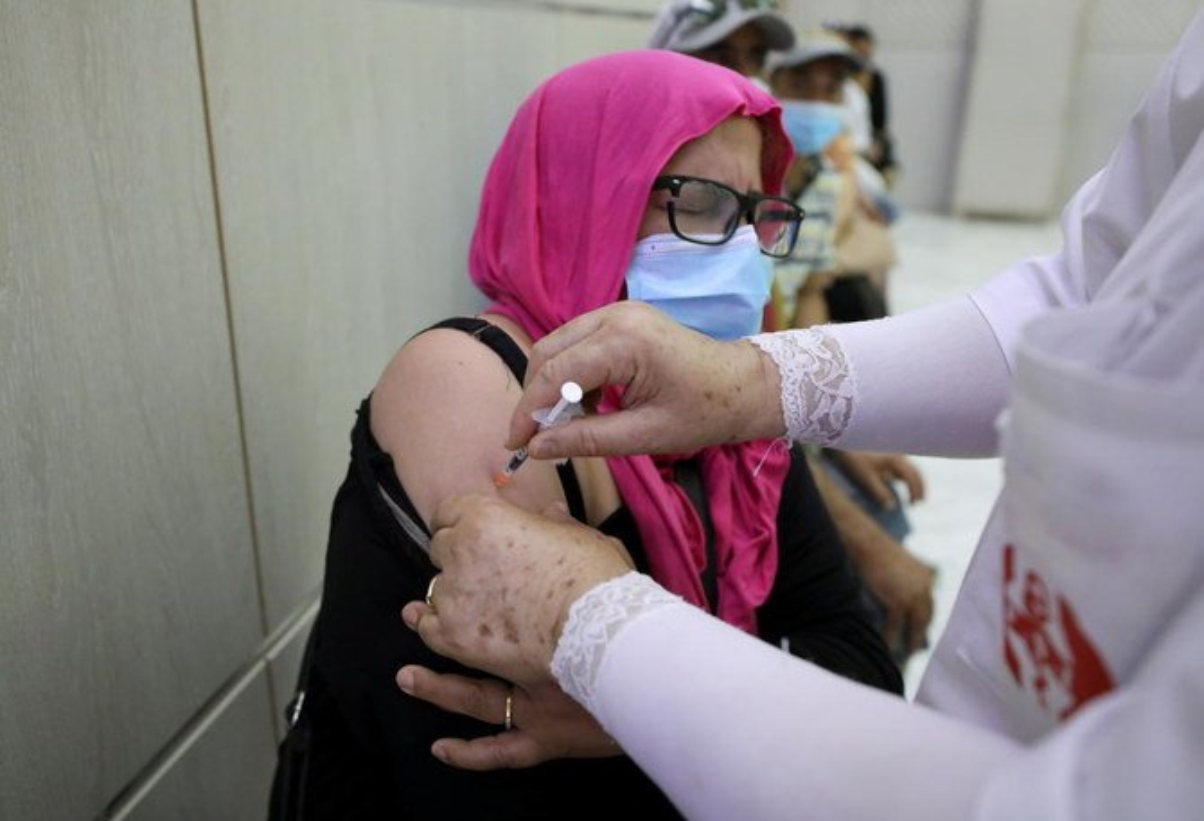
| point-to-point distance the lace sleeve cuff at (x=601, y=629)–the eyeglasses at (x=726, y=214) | 45cm |
